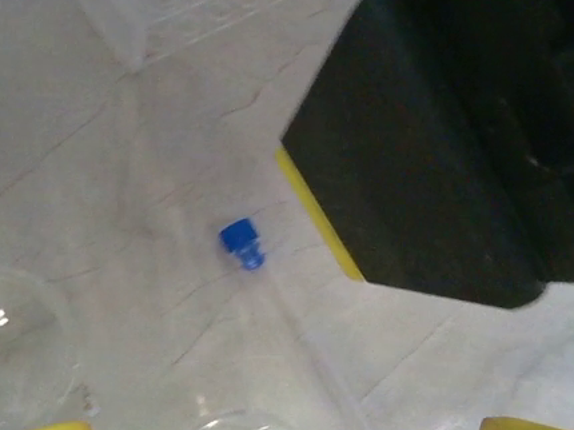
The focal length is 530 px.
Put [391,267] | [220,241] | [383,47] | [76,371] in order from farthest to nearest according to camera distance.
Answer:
[220,241]
[76,371]
[391,267]
[383,47]

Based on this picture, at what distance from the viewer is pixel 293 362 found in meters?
0.220

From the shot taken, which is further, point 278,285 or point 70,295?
point 278,285

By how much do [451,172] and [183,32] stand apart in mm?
202

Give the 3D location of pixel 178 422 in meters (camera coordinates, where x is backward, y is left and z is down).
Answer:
(-0.199, 0.042, 0.081)

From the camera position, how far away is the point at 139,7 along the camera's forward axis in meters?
0.226

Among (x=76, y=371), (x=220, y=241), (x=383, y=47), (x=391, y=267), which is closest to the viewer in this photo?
(x=383, y=47)

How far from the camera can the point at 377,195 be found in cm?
10.0

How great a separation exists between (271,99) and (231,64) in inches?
1.03

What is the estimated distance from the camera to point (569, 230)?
0.279 ft

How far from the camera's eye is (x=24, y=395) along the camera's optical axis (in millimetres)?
188

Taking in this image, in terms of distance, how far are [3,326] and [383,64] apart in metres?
0.177

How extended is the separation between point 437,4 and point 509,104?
0.066 feet

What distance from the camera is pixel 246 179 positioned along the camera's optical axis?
24.5 cm

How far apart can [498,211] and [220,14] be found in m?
0.214

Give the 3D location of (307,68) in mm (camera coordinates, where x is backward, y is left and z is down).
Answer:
(-278, -11, -76)

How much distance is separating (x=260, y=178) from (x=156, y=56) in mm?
77

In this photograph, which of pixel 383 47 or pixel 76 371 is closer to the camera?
pixel 383 47

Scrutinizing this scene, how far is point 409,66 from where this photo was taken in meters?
0.085

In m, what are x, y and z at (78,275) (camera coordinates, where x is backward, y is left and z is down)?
(-0.208, 0.084, 0.025)

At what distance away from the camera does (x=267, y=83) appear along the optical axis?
0.877ft

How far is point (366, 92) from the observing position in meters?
0.091

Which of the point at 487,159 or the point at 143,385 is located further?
the point at 143,385
